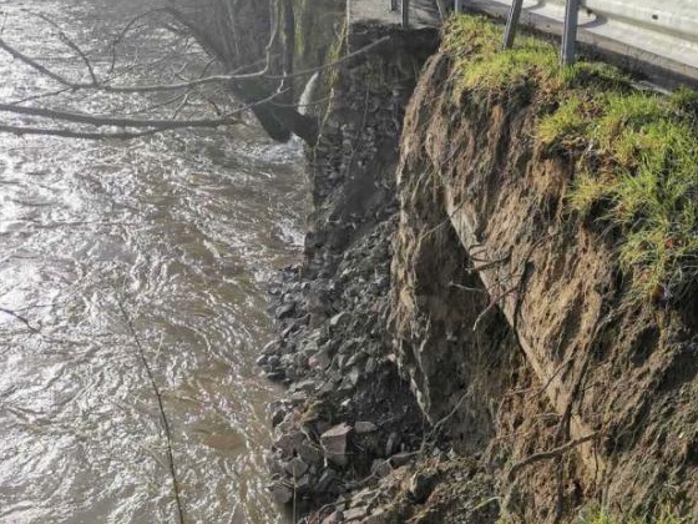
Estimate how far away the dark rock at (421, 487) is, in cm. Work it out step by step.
Edge pixels: (421, 471), (421, 503)
Actual span ≈ 21.2 cm
Span in the image = 503 − 471 = 32 px
Focal length ≈ 720 px
Depth = focal length × actual span ÷ span in the image = 720 × 21.2 ÷ 32 = 477.0 cm
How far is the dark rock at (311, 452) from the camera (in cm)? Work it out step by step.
Edge pixels: (302, 441), (320, 462)
Actual span ≈ 24.0 cm
Span in the image = √((320 − 302)² + (462 − 441)²) = 28 px
Depth = focal length × actual span ÷ span in the image = 720 × 24.0 ÷ 28 = 617.1 cm
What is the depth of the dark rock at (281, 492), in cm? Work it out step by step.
Edge pixels: (269, 491), (293, 491)
Actual span ≈ 21.1 cm
Span in the image = 293 − 269 = 24 px
Depth = focal length × actual span ÷ span in the image = 720 × 21.1 ÷ 24 = 633.0 cm
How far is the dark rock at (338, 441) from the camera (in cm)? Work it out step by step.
Edge pixels: (340, 423), (340, 465)
Actual span ≈ 35.9 cm
Span in the image = 465 − 423 = 42 px
Depth = focal length × actual span ÷ span in the image = 720 × 35.9 ÷ 42 = 615.4 cm
